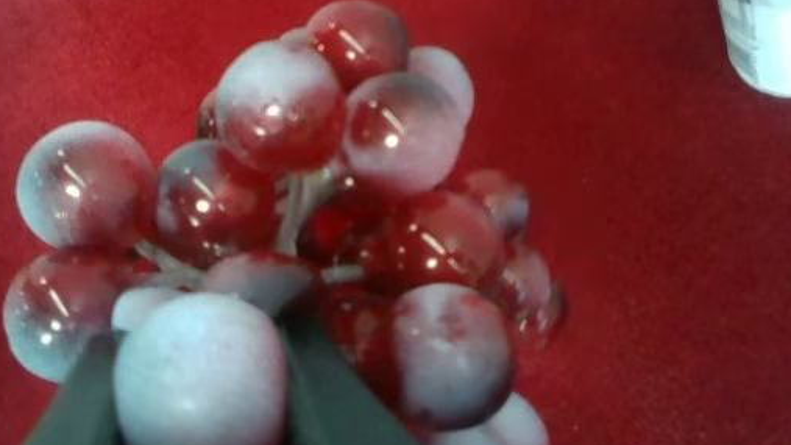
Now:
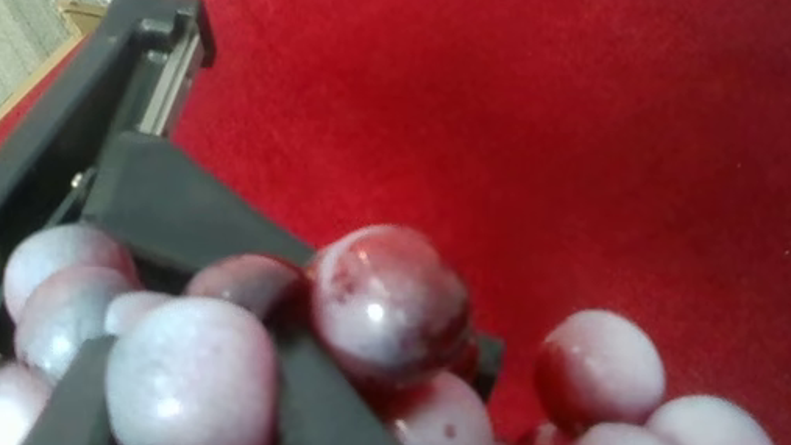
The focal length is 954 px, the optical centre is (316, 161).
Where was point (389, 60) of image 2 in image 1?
[215, 32]
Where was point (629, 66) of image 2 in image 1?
[437, 17]
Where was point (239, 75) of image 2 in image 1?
[69, 62]
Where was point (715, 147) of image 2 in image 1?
[517, 87]
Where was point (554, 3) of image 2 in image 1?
out of view
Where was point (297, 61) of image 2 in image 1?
[126, 42]
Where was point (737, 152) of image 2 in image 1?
[536, 89]
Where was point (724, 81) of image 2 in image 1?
[522, 24]
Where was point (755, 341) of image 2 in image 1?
[562, 265]
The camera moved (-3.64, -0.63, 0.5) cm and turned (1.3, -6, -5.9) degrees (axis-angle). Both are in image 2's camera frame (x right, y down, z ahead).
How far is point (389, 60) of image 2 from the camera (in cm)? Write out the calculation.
In image 1: (215, 32)
Lens distortion: small
Without the rotation = (215, 32) rotated by (-1.3, 6, 5.9) degrees = (328, 50)
Parallax in x = 328 - 389 = -61 px
Pixels from centre = 328 - 316 = 12 px
Depth = (focal length · move right - pixels from centre · move ahead) / parallax = (954 · (-3.64) - 12 · 0.5) / (-61) = (-3472.56 - 6) / (-61) = -3478.56 / (-61) = 57.0 cm
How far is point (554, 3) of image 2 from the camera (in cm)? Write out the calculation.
In image 1: out of view, so can't triangulate
Depth by eye ≈ 53.0 cm
